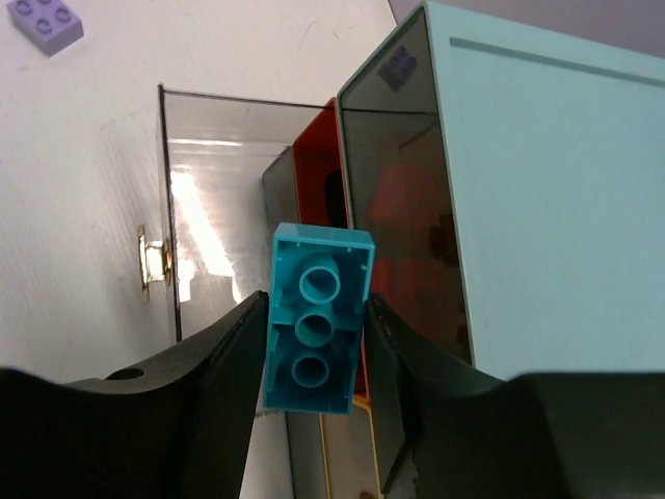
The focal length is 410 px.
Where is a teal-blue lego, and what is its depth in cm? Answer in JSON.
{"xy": [322, 264], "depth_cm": 12.7}
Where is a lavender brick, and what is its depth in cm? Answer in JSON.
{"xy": [47, 21], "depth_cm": 28.3}
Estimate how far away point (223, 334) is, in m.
0.100
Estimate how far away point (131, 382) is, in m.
0.067
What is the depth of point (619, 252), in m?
0.184
